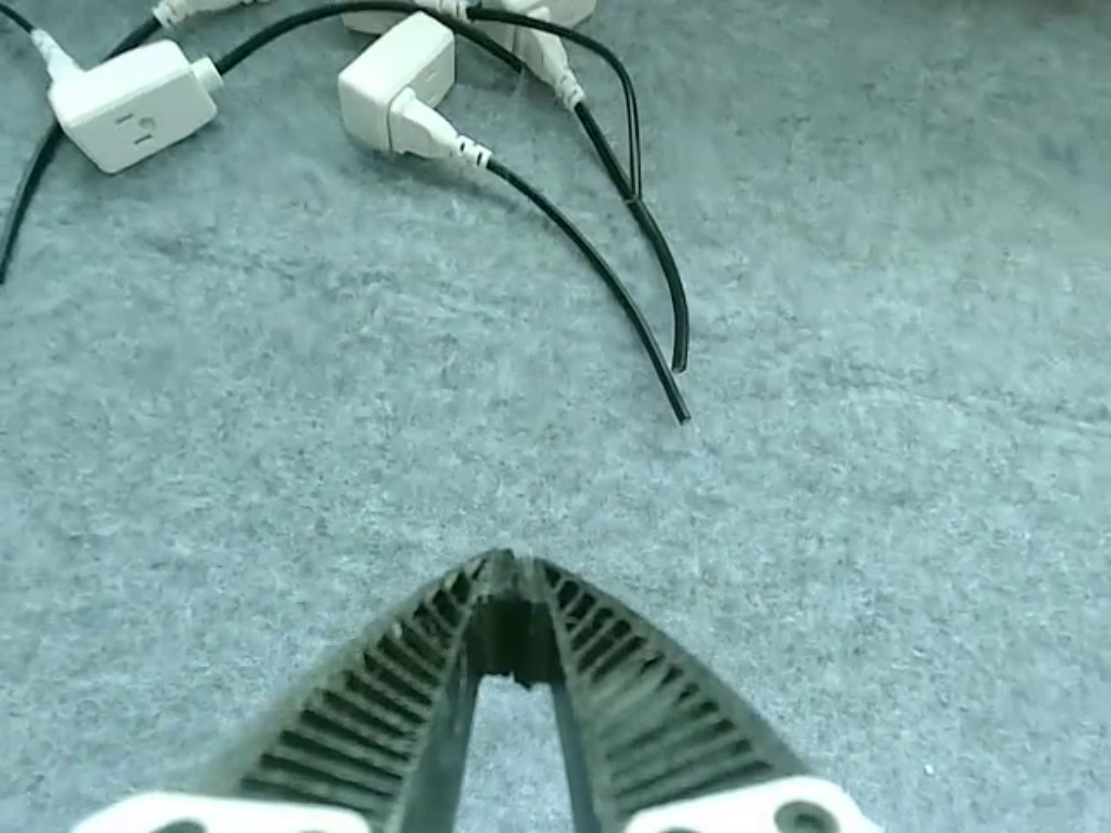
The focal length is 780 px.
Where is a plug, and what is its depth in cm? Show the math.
Position in the image: (125, 108)
Edge pixels: (67, 135), (211, 62)
Size in pixels = √((211 − 67)² + (135 − 62)²) = 161 px
Real size ≈ 5.7 cm
Depth = focal length × real size / size in pixels = 780 × 5.7 / 161 = 27.6 cm
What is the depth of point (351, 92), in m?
0.279
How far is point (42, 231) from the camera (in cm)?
28.5
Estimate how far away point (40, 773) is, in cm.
22.7
